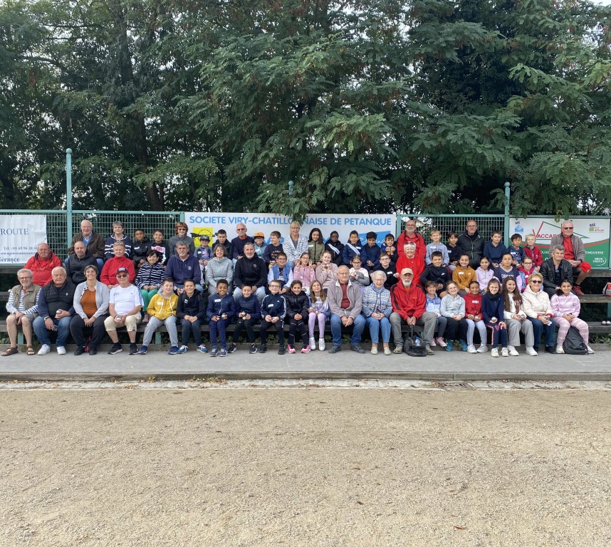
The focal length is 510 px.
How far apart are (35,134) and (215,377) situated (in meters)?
11.1

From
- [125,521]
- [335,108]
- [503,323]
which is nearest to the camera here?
[125,521]

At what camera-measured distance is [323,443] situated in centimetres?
493

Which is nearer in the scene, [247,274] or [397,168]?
[247,274]

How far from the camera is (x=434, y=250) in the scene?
422 inches

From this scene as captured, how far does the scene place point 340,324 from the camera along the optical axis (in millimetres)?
9375

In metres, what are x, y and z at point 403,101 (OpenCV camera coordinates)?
(2.28, -4.01, 11.77)

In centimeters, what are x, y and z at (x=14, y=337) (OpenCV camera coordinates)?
(-525, 116, 911)

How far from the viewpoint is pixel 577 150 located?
37.1 ft

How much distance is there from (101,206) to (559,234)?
12.2m

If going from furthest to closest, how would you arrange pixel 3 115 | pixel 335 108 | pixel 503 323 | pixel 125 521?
pixel 3 115, pixel 335 108, pixel 503 323, pixel 125 521

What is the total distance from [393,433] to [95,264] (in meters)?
7.14

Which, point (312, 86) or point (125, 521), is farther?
point (312, 86)

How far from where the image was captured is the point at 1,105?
45.2 feet

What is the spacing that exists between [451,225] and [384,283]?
259 centimetres

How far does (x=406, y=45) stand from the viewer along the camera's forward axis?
12.0m

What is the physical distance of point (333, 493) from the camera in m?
3.89

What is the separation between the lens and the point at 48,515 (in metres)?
3.54

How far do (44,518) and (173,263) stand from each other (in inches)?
265

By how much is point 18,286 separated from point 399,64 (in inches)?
367

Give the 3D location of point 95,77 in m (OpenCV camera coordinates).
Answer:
(-6.18, -5.78, 14.88)

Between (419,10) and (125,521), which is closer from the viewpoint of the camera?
(125,521)

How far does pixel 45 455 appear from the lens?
15.1 ft
